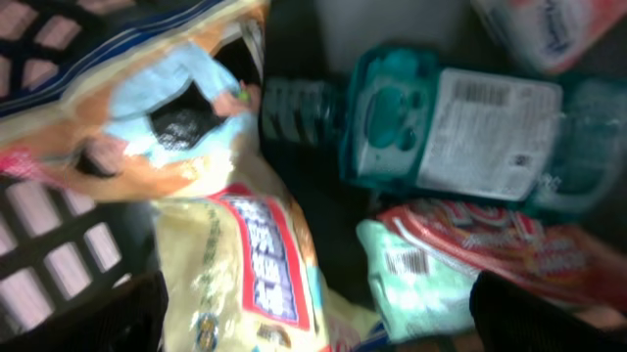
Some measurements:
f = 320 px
Is the blue mouthwash bottle at x=441, y=131 inside a full-height crop that spans from the image's left edge to the gripper?
No

To bring the snack bag at x=129, y=86 to the middle of the view, should the viewport pan left or right?
Left

